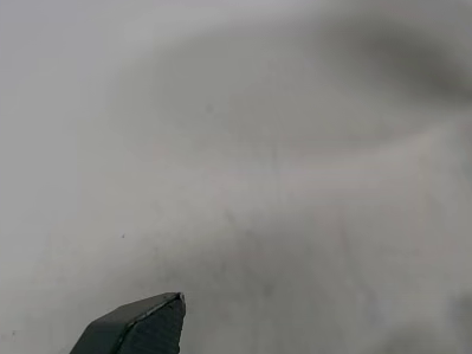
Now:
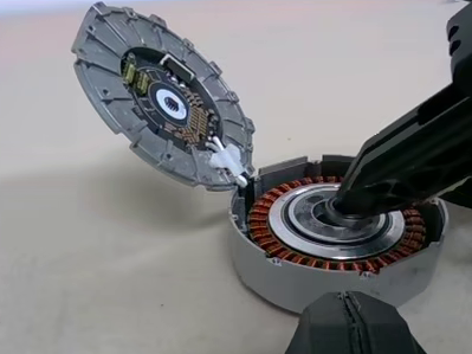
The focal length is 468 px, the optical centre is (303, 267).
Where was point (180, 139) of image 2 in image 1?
out of view
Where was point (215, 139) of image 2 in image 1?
out of view
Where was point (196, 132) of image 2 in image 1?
out of view
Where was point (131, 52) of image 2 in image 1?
out of view
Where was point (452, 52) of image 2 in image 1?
out of view
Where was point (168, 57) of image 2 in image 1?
out of view
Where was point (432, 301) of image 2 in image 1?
out of view
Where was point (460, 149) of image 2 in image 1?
out of view
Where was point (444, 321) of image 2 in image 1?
out of view
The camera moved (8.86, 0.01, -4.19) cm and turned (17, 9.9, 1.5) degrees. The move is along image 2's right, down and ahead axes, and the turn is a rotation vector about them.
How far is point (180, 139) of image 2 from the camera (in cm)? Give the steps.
In image 1: out of view, so can't triangulate
Estimated depth: about 19.2 cm
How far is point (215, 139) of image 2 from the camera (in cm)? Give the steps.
In image 1: out of view, so can't triangulate
Estimated depth: about 20.7 cm
